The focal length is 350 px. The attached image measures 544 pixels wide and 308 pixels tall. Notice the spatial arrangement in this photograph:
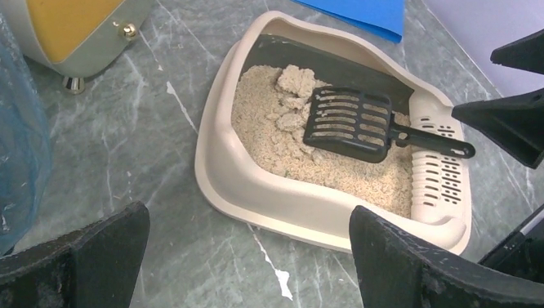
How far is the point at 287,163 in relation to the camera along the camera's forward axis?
0.466 metres

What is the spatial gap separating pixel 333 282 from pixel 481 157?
373 millimetres

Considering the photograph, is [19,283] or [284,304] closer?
[19,283]

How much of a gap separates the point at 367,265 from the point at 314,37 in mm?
410

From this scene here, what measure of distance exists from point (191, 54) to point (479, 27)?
0.618 metres

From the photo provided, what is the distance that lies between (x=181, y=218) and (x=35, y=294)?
345 millimetres

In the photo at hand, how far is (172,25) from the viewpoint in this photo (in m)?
0.537

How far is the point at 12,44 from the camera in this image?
20.2 cm

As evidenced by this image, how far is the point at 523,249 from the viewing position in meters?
0.530

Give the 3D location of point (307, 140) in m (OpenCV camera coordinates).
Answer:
(0.046, -0.018, 0.464)

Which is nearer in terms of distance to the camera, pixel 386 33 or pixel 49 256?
pixel 49 256

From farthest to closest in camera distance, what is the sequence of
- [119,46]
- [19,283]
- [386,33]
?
[386,33], [119,46], [19,283]

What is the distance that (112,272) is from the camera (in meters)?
0.109

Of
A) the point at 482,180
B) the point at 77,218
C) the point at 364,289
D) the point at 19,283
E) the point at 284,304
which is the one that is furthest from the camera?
the point at 482,180

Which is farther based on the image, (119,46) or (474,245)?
(474,245)

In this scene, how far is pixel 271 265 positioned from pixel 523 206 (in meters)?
0.461

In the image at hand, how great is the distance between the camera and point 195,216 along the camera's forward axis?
0.416 metres

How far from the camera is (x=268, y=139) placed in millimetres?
471

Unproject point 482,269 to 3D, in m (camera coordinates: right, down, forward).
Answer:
(0.049, 0.027, 0.082)

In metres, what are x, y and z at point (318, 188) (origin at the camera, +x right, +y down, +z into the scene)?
(0.047, 0.035, 0.357)

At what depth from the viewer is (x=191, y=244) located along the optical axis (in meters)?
0.399

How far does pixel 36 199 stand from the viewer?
217mm

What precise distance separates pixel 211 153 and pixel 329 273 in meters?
0.211
